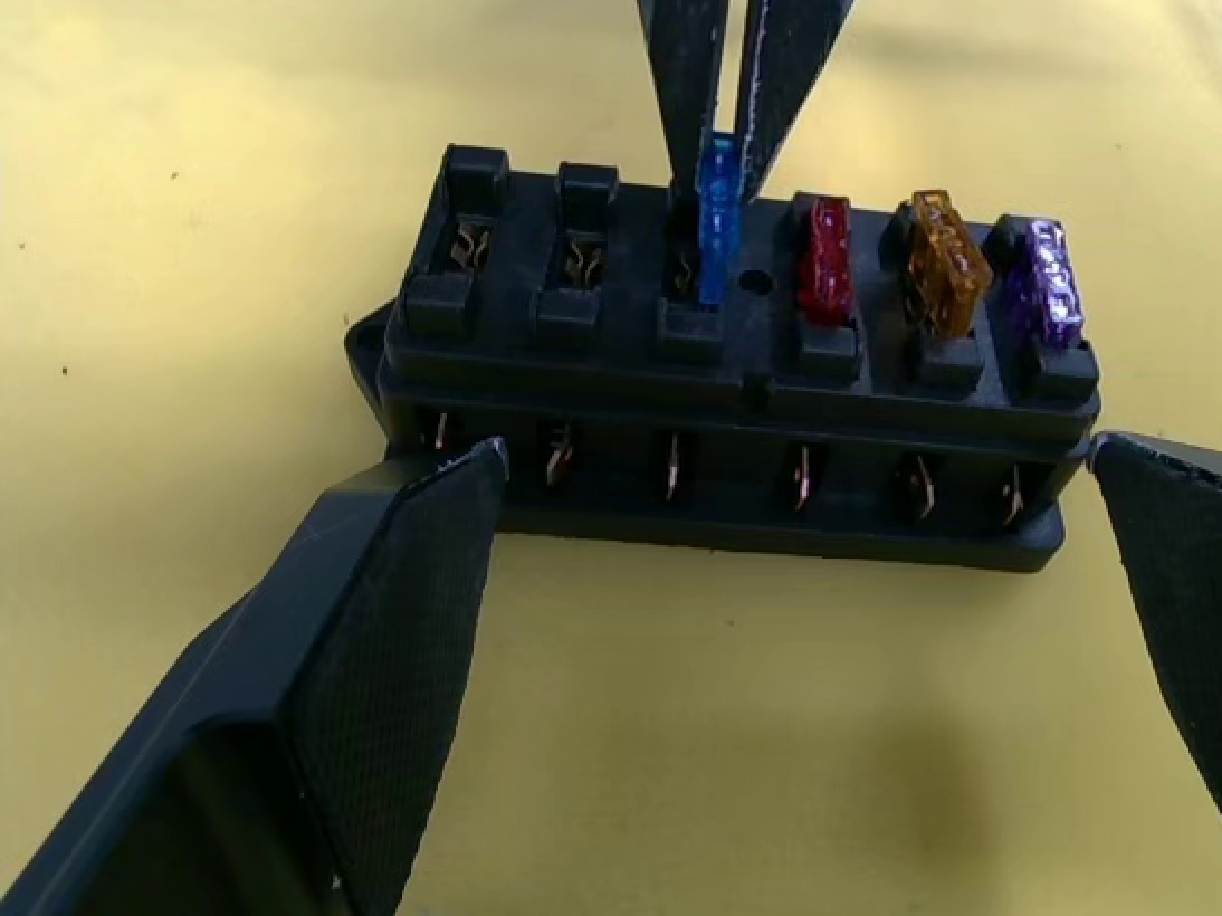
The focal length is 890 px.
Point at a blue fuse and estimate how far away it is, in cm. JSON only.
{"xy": [718, 184], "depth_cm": 10.6}
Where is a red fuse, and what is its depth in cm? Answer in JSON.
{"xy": [827, 291], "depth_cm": 10.9}
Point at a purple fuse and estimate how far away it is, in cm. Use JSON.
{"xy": [1039, 280], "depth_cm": 11.5}
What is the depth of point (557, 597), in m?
0.116
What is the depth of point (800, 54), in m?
0.101
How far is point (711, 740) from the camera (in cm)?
10.6
